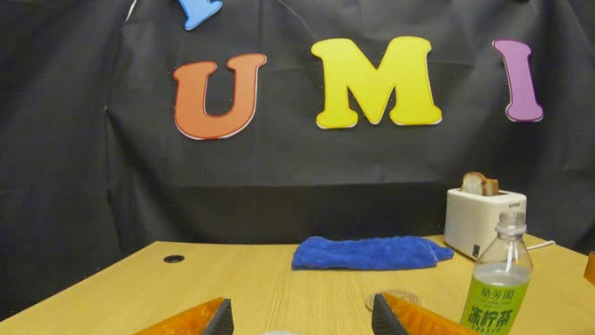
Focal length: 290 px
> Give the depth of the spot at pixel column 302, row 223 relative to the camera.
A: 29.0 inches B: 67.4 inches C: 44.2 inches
A
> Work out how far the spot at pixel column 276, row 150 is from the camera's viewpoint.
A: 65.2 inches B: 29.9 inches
B
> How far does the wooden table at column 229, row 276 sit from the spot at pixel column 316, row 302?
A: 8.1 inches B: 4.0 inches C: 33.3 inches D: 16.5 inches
A
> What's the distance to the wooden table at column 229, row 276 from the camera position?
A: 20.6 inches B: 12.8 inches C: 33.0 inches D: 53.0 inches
A
